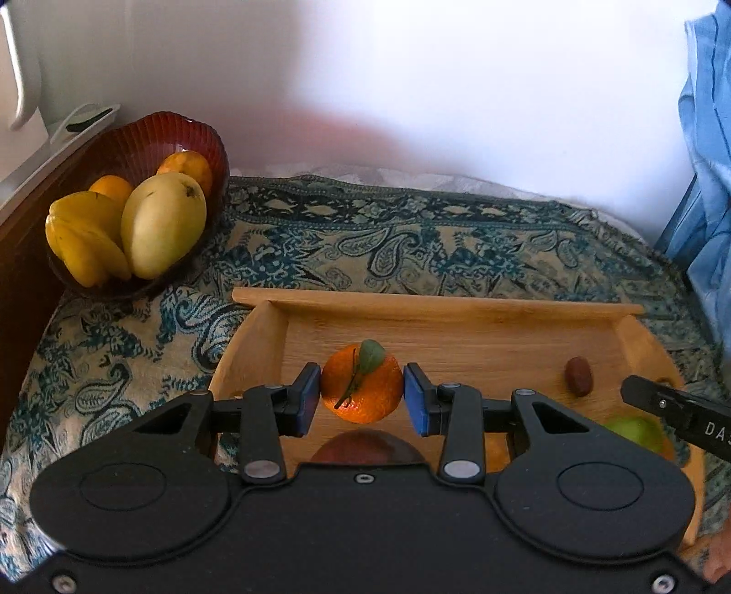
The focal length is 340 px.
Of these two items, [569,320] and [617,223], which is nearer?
[569,320]

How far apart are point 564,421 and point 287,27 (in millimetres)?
470

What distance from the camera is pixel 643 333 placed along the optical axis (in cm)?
23.6

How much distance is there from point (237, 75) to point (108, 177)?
0.22 metres

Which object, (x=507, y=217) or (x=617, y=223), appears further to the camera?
(x=617, y=223)

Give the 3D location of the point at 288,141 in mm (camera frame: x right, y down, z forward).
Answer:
(-108, -211, 450)

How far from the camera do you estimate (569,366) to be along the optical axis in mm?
221

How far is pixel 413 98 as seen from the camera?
0.40 m

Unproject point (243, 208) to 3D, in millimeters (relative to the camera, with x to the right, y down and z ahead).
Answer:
(-139, -93, 369)

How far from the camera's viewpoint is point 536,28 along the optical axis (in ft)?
0.99

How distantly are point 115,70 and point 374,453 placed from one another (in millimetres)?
592

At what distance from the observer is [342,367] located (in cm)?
13.7

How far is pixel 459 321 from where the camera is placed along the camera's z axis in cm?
25.6

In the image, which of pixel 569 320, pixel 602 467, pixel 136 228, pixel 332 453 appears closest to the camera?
pixel 602 467

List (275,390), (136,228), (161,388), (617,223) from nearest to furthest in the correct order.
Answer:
1. (275,390)
2. (161,388)
3. (136,228)
4. (617,223)

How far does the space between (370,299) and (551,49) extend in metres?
0.41

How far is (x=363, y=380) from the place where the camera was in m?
0.13

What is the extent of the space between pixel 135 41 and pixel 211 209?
1.109ft

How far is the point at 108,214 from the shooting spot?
0.759 ft

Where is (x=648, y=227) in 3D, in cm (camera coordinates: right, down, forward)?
(56.7, -12.2, 49.4)

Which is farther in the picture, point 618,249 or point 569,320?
point 618,249

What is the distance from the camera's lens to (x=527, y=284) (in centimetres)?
30.9

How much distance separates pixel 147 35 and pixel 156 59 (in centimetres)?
4.4
